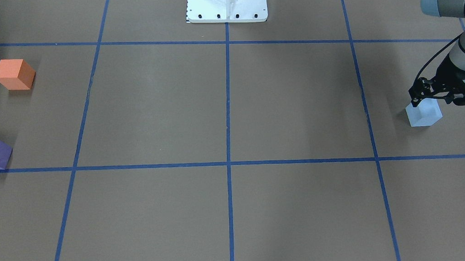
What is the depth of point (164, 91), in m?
0.918
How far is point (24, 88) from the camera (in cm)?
88.4
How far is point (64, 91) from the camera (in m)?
0.900
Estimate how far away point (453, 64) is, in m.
0.684
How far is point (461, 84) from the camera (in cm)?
68.2
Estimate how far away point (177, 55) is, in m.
0.969
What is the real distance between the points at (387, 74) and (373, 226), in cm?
46.9
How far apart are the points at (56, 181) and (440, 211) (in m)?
0.980
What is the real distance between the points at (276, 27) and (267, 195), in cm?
55.0
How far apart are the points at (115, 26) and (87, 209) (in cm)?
57.3
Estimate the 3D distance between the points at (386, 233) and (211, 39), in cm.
74.3
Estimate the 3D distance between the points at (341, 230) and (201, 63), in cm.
61.2
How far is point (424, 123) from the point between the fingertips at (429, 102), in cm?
6.9
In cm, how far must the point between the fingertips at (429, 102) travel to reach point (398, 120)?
10.0
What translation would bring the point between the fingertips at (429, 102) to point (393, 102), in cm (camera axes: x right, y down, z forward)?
-5.6, -0.7, 9.2
